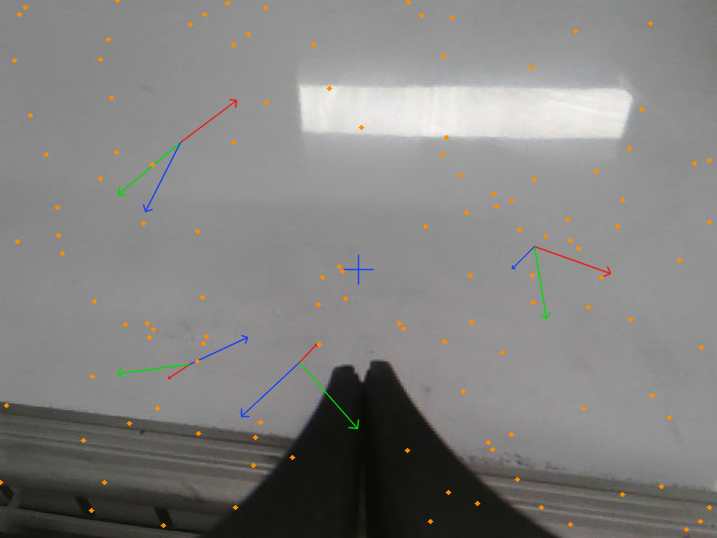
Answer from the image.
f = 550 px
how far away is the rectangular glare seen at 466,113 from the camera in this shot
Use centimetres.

16.6 centimeters

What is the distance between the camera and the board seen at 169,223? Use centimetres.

17.2 centimeters

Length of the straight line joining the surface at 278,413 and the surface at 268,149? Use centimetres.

8.2 centimeters

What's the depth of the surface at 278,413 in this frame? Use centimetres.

17.0 centimeters

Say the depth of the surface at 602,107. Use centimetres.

16.2 centimeters

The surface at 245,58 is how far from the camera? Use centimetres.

17.7 centimeters

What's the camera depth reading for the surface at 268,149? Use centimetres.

17.1 centimeters

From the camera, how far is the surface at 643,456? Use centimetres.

15.5 centimeters

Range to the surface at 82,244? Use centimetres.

17.6 centimeters

